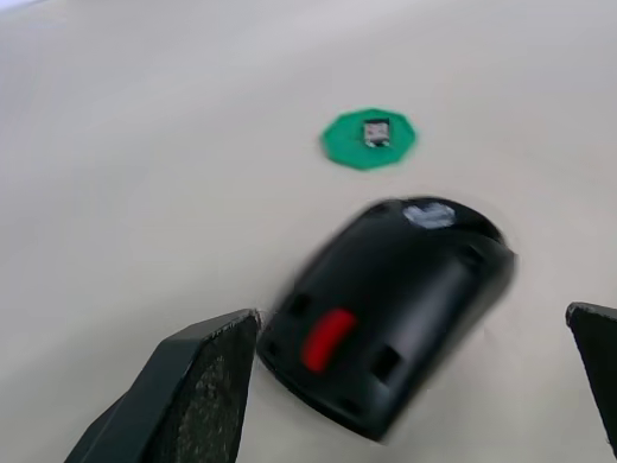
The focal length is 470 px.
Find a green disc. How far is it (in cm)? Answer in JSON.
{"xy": [355, 144], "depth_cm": 24.6}
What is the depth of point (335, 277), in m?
0.159
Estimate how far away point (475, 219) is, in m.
0.182
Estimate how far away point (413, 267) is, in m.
0.155
